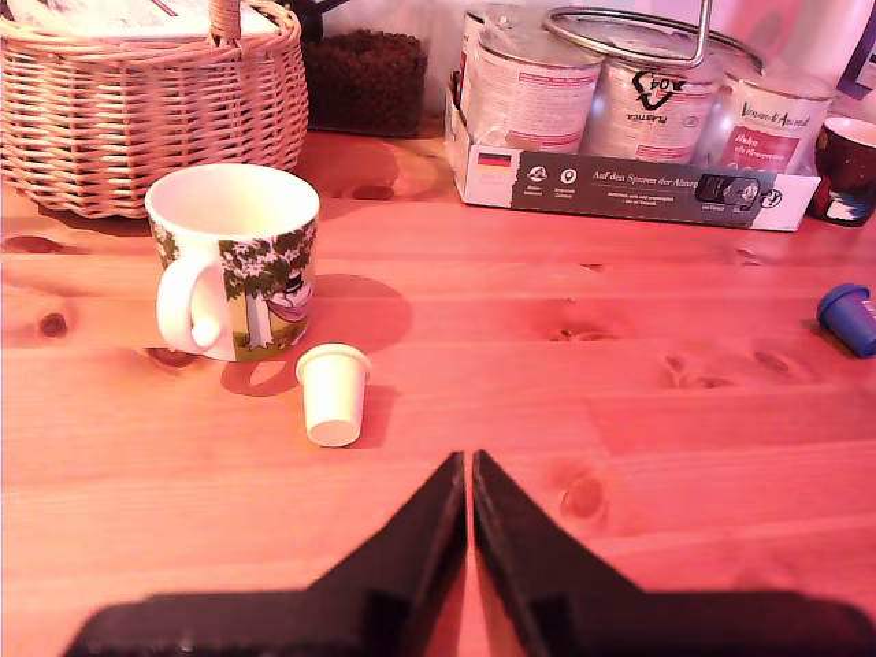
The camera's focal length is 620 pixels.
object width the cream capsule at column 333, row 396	2.7 centimetres
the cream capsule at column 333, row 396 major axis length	4.9 centimetres
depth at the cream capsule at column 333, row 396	28.5 centimetres
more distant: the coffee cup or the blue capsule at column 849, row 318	The blue capsule
